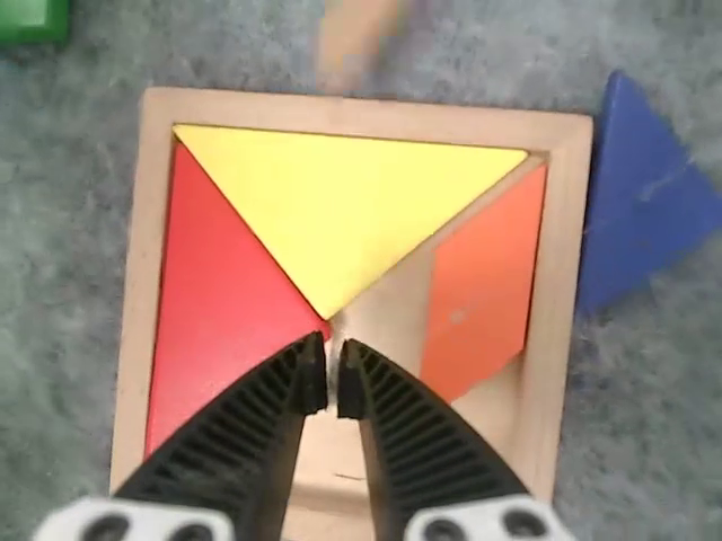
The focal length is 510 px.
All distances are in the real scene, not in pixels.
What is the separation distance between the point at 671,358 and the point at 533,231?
0.05 meters

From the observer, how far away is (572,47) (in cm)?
14.0

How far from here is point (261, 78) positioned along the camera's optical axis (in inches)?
5.93

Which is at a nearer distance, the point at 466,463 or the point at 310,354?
the point at 466,463

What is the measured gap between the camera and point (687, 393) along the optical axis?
0.452 feet

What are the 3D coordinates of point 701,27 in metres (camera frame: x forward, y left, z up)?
(0.137, -0.093, 0.064)

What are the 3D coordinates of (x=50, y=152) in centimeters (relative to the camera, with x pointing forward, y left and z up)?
(15.8, 9.4, 3.4)

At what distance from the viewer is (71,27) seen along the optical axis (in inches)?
6.19

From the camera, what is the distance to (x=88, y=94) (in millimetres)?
157

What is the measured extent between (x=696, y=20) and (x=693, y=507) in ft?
0.43

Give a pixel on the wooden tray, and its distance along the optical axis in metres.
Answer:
(340, 108), 0.140 metres

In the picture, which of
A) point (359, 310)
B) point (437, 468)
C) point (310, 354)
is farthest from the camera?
point (359, 310)

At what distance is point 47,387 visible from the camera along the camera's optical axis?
15.9 cm

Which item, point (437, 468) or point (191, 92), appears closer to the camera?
point (437, 468)

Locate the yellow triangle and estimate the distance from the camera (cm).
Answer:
(340,204), 14.0 cm

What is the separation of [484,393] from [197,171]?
10.1 cm

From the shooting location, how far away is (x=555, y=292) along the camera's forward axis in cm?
13.4

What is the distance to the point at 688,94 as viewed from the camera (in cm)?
13.7

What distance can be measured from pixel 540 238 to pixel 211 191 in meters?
0.09
